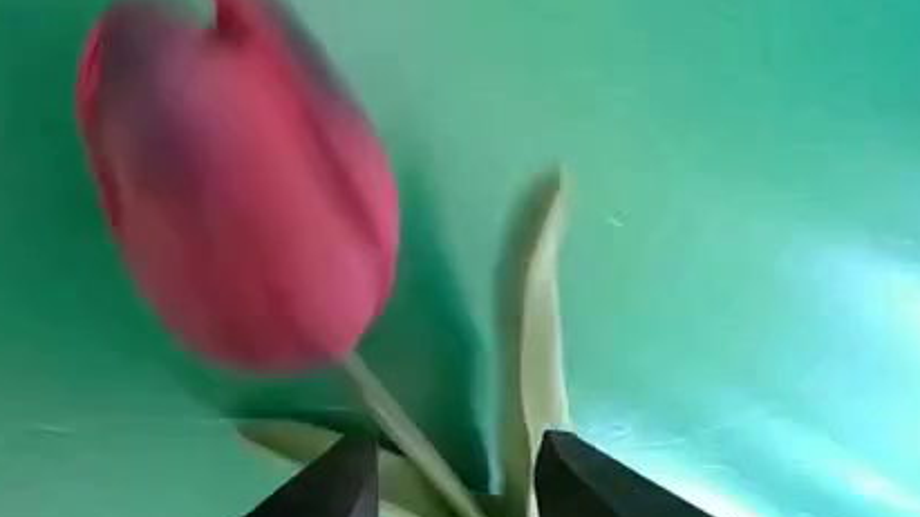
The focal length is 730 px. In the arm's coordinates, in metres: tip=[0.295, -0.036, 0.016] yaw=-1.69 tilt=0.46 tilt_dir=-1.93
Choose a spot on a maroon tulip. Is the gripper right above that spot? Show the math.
Maroon tulip: pixel (236, 148)
Spot straight below the gripper: (382, 401)
Error right in the image ~ -0.024 m
Error up in the image ~ 0.046 m
Image right, in the arm's axes = (cos(yaw), sin(yaw)) = (cos(-1.69), sin(-1.69)) = (-0.119, -0.993)
Image up, in the arm's axes = (-sin(yaw), cos(yaw)) = (0.993, -0.119)
Move = error right * image right + error up * image up = -0.024 * (-0.119, -0.993) + 0.046 * (0.993, -0.119) = (0.049, 0.018) m
Goal = tip + move = (0.295, -0.036) + (0.049, 0.018) = (0.344, -0.018) m
Length of the move = sqrt(0.049**2 + 0.018**2) = 0.052 m
Lined up (within 0.02 m)? 0.052 >= 0.02, so no
